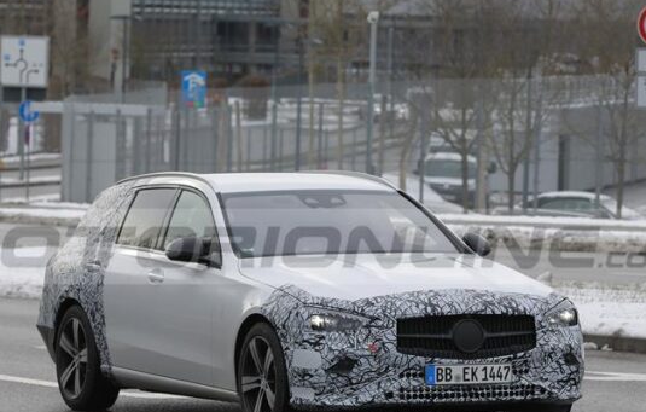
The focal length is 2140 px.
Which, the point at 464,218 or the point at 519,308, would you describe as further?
the point at 464,218

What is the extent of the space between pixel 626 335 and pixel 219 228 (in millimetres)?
6647

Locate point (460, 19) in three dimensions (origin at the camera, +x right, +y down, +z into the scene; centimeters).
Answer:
(514, -694, 8010)

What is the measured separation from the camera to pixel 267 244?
41.6 ft

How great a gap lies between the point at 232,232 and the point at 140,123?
4421 centimetres

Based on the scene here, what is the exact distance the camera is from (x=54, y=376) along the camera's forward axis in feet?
52.5

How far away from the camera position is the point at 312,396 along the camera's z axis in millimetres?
11500

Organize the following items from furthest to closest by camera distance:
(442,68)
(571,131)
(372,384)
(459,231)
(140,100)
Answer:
1. (442,68)
2. (140,100)
3. (571,131)
4. (459,231)
5. (372,384)

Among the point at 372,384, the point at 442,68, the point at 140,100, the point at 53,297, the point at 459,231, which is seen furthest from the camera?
the point at 442,68

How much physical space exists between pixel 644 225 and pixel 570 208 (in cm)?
706

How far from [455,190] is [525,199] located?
542 centimetres

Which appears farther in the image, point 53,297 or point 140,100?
point 140,100

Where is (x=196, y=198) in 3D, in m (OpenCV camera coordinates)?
(-0.79, -0.05, 13.38)

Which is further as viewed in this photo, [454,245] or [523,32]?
[523,32]

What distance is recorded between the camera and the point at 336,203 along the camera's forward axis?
1312 cm

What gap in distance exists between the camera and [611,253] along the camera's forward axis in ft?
114

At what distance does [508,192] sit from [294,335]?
37790 mm

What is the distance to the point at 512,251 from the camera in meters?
35.6

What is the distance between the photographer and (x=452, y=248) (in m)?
12.9

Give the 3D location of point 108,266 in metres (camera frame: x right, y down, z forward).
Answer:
(-1.37, 0.38, 13.61)

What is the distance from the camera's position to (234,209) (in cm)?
1303

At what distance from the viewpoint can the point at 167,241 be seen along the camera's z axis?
13258 mm

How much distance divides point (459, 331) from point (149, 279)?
2388 millimetres
